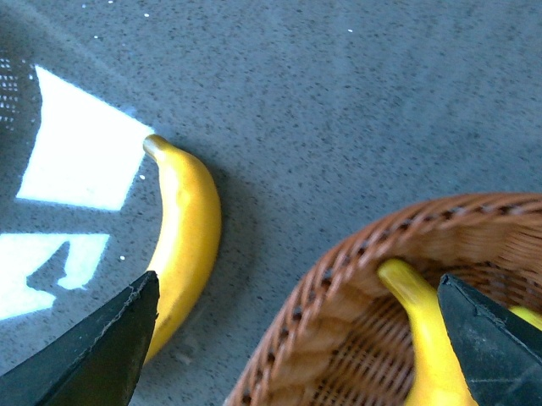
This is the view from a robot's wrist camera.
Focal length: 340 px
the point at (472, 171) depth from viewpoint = 0.23 m.
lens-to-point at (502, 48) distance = 0.23 m.
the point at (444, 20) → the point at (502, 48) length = 0.04 m.
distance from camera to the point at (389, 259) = 0.18 m.
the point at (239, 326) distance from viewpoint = 0.25 m.
